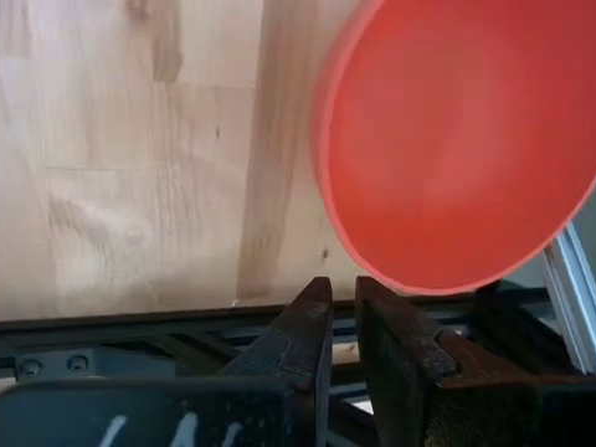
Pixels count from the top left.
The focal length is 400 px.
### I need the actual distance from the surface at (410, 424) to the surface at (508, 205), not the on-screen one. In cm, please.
17.3 cm

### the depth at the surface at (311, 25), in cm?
19.8 cm

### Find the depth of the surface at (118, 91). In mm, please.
184 mm

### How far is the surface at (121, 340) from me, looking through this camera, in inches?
8.5 in

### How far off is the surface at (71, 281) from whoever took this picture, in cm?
21.2 cm

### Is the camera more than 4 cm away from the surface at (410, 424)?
yes

